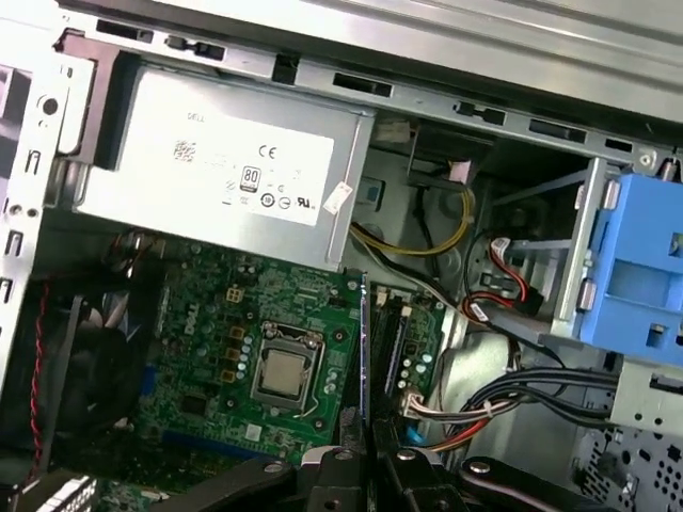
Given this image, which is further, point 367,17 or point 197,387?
point 197,387

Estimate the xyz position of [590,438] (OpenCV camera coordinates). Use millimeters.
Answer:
(212, 150, 353)

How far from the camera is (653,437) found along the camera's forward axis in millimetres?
292

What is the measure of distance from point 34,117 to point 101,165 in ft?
0.11

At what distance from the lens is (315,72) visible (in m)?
0.19

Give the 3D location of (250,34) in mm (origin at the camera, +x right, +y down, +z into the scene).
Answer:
(-40, -101, 187)

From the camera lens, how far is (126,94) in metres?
0.20

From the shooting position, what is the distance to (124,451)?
0.31 metres

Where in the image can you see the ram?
[365, 341]

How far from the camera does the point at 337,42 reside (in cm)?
18.5

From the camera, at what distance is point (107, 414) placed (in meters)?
0.26

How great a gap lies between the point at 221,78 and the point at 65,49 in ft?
0.23

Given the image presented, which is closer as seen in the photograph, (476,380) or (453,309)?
(453,309)

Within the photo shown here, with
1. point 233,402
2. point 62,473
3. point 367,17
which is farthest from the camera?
point 233,402

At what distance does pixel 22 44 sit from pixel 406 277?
378 mm

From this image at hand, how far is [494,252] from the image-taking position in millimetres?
293

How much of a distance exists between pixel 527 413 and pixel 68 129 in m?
0.39

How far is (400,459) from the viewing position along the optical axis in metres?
0.11
